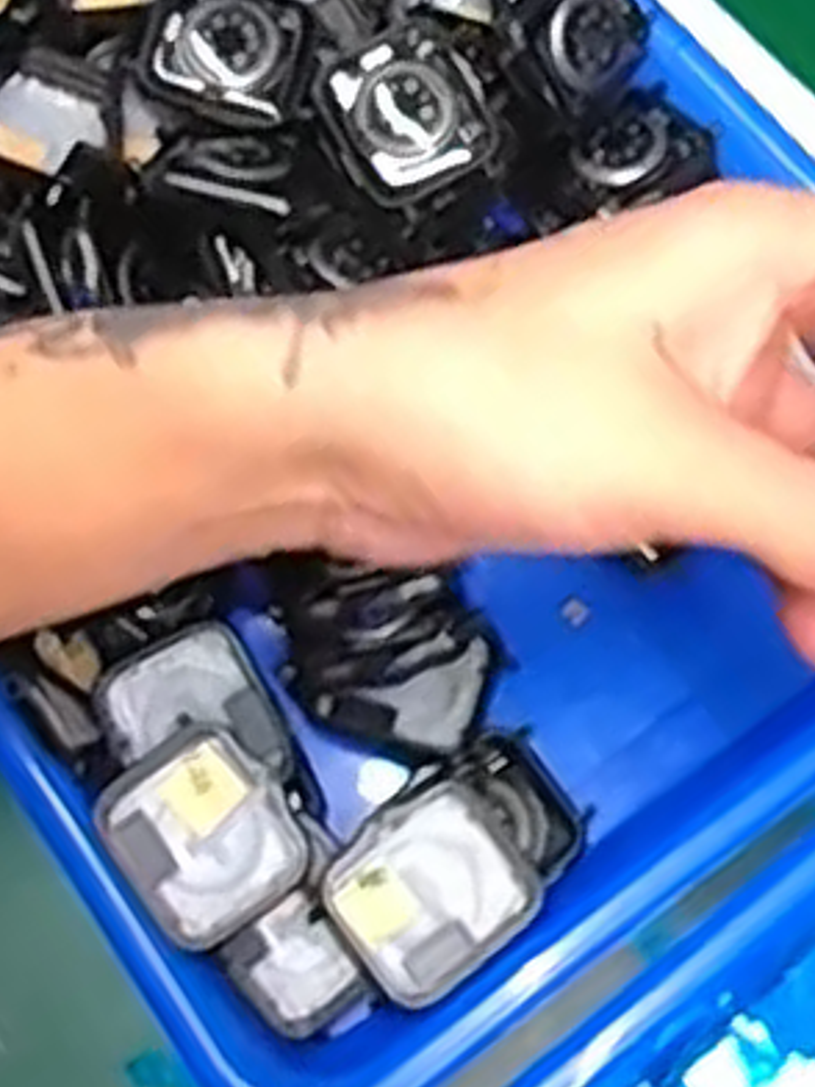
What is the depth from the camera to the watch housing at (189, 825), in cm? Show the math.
Edges: (148, 755), (264, 912)
Actual size across the line of sight ≈ 4.4 cm
Size in the image = √((264 - 148)² + (912 - 755)²) = 195 px
Focal length ≈ 1680 px
Distance from the camera = focal length · actual size / size in the image = 1680 · 4.4 / 195 = 37.9 cm
